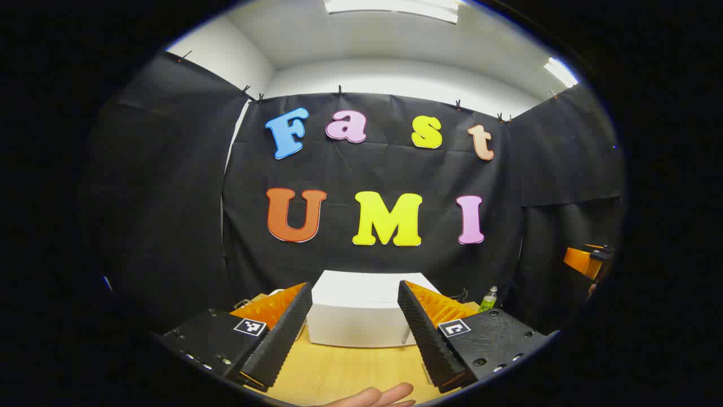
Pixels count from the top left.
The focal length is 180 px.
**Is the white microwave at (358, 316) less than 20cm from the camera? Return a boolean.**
false

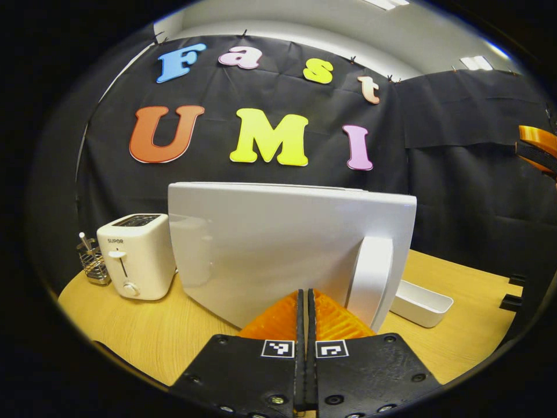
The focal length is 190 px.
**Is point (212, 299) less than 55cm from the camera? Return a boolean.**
true

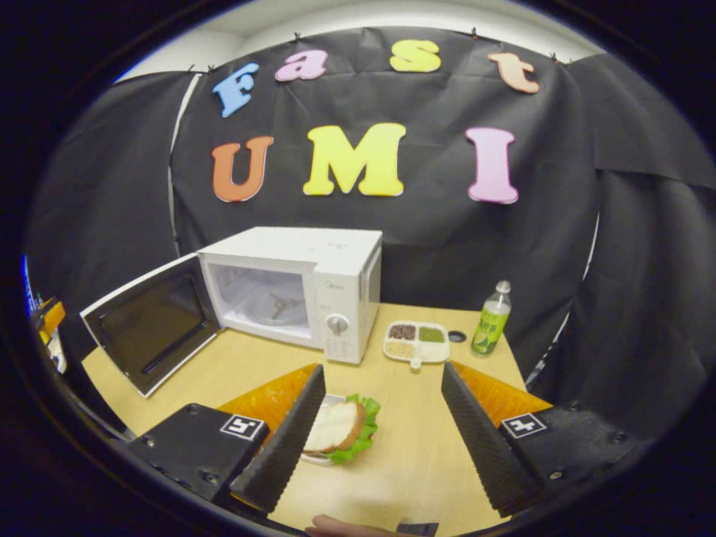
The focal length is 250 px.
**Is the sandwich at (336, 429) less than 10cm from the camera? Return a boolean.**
false

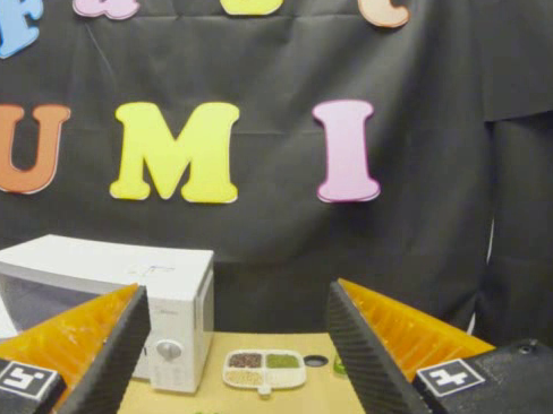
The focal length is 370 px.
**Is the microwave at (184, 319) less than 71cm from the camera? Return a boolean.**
true

